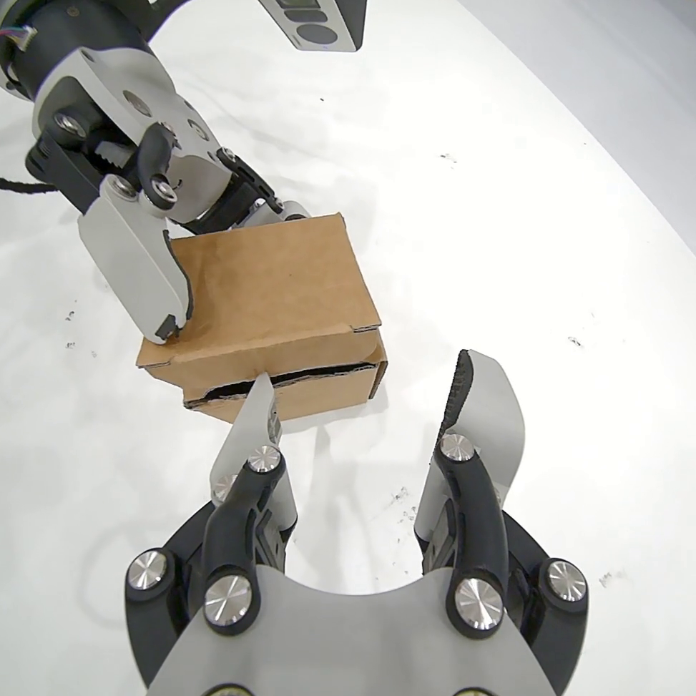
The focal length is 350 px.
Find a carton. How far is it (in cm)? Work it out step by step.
Location: (274, 314)
Endpoints: (141, 344), (374, 306)
Apparent size = √((374 - 141)² + (344 - 306)²) = 236 px
Real size ≈ 8.0 cm
Depth = focal length · real size / apparent size = 350 · 8.0 / 236 = 11.9 cm
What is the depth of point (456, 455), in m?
0.084
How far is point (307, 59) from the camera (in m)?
0.285
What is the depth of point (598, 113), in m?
1.192
